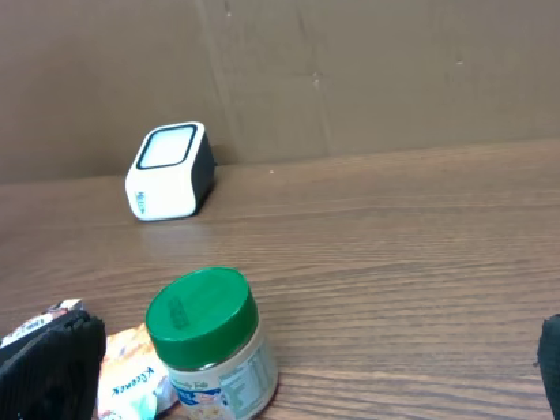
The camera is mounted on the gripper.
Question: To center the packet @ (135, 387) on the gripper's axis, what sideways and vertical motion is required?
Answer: 130 millimeters left / 180 millimeters down.

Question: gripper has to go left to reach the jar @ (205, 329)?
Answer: Yes.

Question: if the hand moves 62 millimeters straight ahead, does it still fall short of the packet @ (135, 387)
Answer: Yes.

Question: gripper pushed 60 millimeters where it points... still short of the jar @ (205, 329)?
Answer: Yes.

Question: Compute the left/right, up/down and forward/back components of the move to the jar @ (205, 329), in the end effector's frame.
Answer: 72 millimeters left / 114 millimeters down / 118 millimeters forward.

